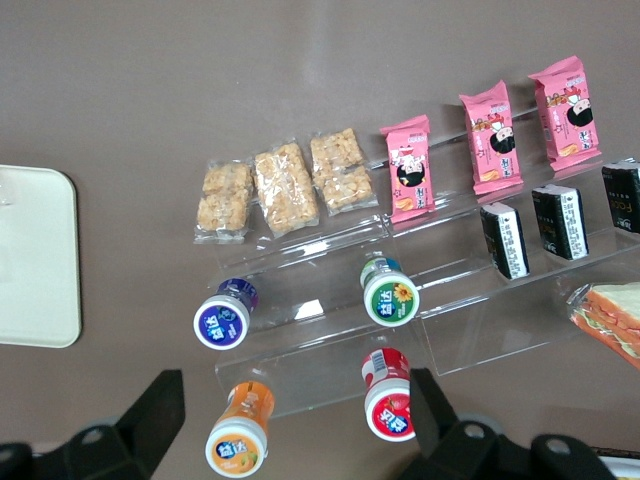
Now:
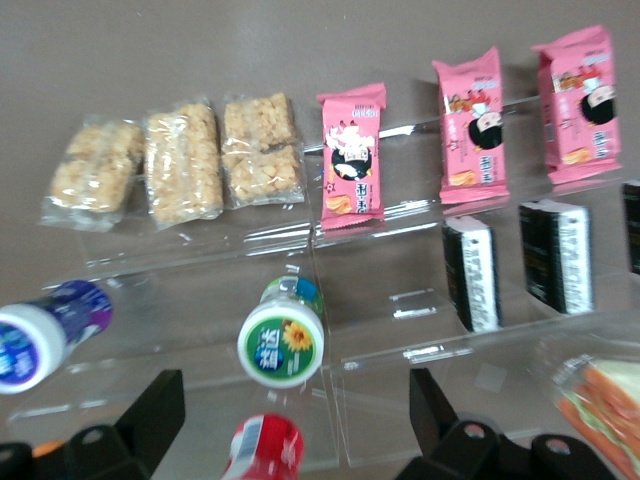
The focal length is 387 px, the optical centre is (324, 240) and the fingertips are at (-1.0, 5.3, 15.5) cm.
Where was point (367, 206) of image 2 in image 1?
[424, 203]
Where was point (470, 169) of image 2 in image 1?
[494, 168]
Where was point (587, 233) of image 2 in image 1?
[579, 206]
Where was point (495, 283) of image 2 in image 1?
[522, 245]
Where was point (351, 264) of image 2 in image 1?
[413, 245]
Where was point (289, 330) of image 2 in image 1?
[397, 289]
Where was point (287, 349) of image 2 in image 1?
[397, 301]
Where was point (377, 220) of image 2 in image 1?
[432, 212]
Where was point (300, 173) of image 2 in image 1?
[373, 185]
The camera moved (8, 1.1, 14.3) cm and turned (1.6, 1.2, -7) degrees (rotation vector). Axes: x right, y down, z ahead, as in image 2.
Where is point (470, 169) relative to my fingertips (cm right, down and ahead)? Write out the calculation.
In image 1: (494, 168)
Lens distortion: small
With the camera's turn undone = (494, 168) rotated by (-1.6, -1.2, 7) degrees = (491, 200)
Parallax in y = 200 - 169 = 31 px
Pixels from centre = 200 - 240 = -40 px
Depth = (focal length * move down - pixels from centre * move ahead) / parallax = (387 * 1.1 - (-40) * 14.3) / 31 = (425.7 - (-572)) / 31 = 997.7 / 31 = 32.2 cm
Right of the camera = (x - centre x) * depth / focal length = (470 - 324) * 32.2 / 387 = 12.1 cm
Down from the camera = (y - centre y) * depth / focal length = (169 - 240) * 32.2 / 387 = -5.9 cm
Offset = (right, down, depth) - fingertips = (12.1, -5.9, 32.2) - (-1.0, 5.3, 15.5) = (13.1, -11.2, 16.7) cm
Between the fingers? no
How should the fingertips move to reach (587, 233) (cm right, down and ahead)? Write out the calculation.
In image 1: (579, 206)
Lens distortion: small, but the parallax is too slight for a reliable depth
Estimated depth ≈ 25.6 cm
Right of the camera ≈ 17.6 cm
Down from the camera ≈ -0.5 cm
Offset = (right, down, depth) - fingertips = (17.6, -0.5, 25.6) - (-1.0, 5.3, 15.5) = (18.6, -5.8, 10.1) cm
Between the fingers? no
